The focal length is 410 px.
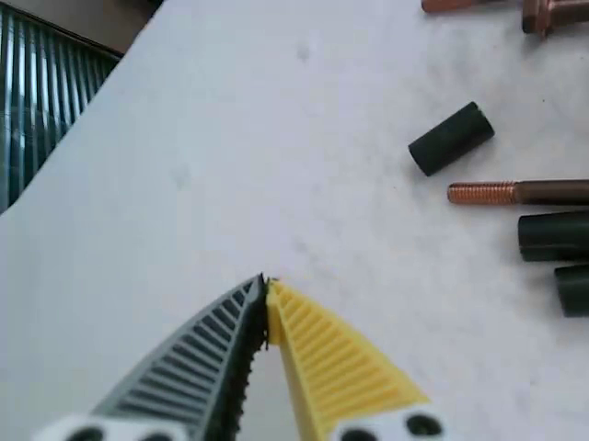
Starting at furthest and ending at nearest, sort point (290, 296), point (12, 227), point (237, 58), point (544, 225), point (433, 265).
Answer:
point (12, 227) > point (237, 58) > point (433, 265) > point (544, 225) > point (290, 296)

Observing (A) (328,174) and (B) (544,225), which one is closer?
(B) (544,225)

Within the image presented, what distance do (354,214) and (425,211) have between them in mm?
39

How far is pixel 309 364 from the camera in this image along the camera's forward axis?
0.10 metres

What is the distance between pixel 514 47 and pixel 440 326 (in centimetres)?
13.3

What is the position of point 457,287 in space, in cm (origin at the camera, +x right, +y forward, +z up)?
(7.1, 18.1, -2.8)

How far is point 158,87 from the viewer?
409 millimetres

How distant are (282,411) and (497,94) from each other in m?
0.19

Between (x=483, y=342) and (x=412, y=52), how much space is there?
15.4 centimetres

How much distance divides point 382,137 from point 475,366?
0.400 ft

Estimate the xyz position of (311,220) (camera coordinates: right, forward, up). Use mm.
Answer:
(10, 242, 1)

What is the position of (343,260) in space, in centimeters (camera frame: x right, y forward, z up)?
(2.6, 22.1, -2.0)

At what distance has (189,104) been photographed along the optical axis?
36.4 centimetres

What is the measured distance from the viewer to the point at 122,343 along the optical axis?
329mm

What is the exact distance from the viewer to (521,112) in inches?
7.23

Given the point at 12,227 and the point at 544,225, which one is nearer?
the point at 544,225

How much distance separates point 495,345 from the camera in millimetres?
166

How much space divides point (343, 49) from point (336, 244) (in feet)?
0.42

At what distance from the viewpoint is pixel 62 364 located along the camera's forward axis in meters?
0.38

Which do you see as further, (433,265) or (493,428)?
(433,265)

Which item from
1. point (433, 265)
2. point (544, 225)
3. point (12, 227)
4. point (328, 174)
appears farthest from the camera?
point (12, 227)

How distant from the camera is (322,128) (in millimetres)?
256

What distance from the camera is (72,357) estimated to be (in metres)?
0.37
